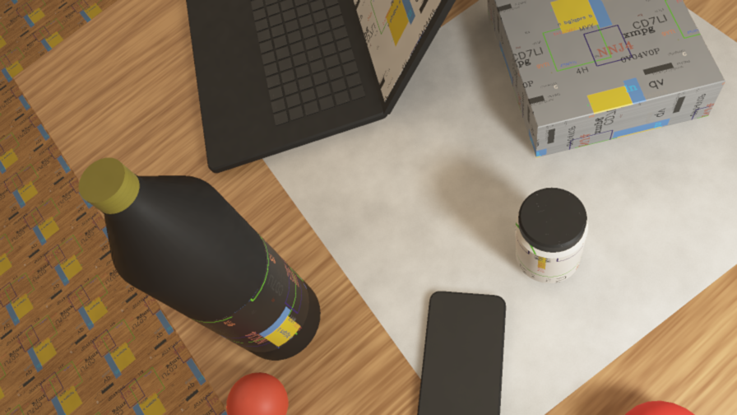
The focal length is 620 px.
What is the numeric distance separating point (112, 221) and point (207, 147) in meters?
0.363

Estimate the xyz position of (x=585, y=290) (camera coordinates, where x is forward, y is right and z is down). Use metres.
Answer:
(0.587, 0.205, 0.078)

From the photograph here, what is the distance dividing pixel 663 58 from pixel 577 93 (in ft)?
0.292

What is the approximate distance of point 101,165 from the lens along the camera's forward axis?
1.220ft

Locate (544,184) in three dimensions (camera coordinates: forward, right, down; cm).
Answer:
(64.1, 18.1, -2.3)

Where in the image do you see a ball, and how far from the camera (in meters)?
(257, 396), 0.556 meters

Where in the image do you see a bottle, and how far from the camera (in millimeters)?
[201, 258], 414 millimeters

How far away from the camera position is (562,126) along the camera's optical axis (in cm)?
60.7

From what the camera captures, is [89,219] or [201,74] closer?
[201,74]

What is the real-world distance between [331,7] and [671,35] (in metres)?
0.398

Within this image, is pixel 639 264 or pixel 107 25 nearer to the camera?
pixel 639 264

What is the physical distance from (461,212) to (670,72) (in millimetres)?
241

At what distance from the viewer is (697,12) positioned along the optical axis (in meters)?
0.688

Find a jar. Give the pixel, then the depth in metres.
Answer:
(550, 235), 0.518 metres

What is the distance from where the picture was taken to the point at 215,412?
4.951ft

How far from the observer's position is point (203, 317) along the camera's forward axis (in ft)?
1.567

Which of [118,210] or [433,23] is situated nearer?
[118,210]

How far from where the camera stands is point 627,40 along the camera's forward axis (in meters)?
0.621

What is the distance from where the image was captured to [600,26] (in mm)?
635

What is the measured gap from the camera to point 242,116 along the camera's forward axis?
0.747 metres
